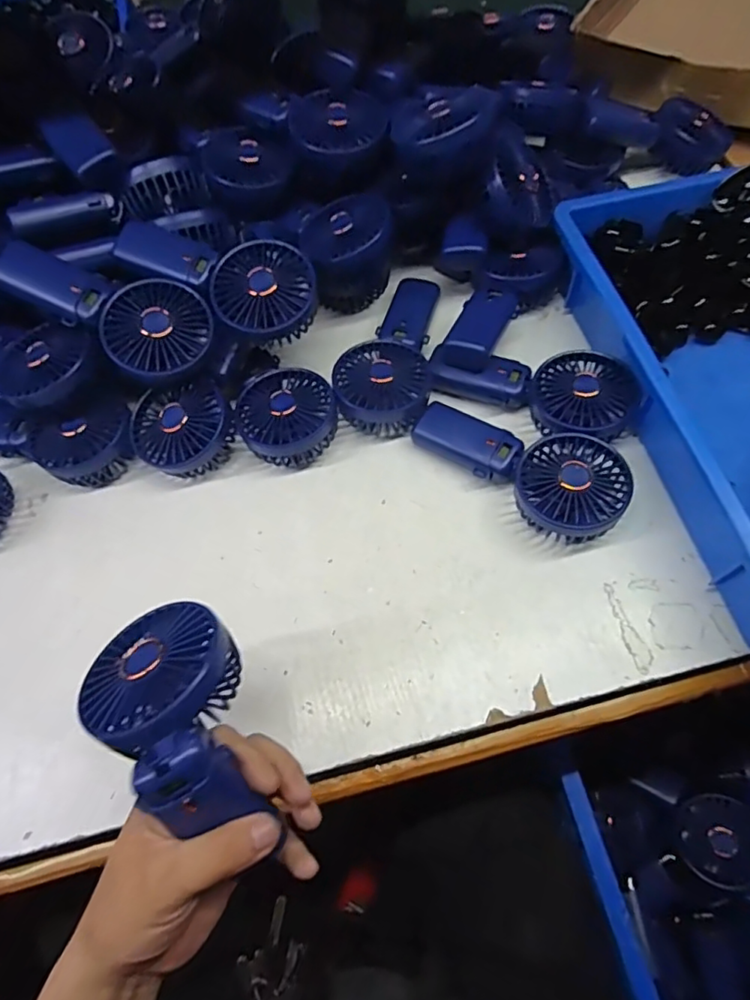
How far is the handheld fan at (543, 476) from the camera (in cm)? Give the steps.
Edge pixels: (422, 413), (624, 514)
Actual size ~ 18.6 cm
Size in the image = sqrt((624 - 422)**2 + (514 - 413)**2) = 226 px
Focal length ~ 570 px
Depth = focal length * actual size / size in the image = 570 * 18.6 / 226 = 46.9 cm
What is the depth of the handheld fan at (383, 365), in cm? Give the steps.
Edge pixels: (404, 279), (389, 438)
Actual size ~ 15.0 cm
Size in the image = sqrt((404 - 389)**2 + (438 - 279)**2) = 160 px
Depth = focal length * actual size / size in the image = 570 * 15.0 / 160 = 53.4 cm
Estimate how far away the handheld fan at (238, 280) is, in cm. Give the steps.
Edge pixels: (113, 256), (316, 284)
Actual size ~ 17.1 cm
Size in the image = sqrt((316 - 113)**2 + (284 - 256)**2) = 205 px
Depth = focal length * actual size / size in the image = 570 * 17.1 / 205 = 47.5 cm
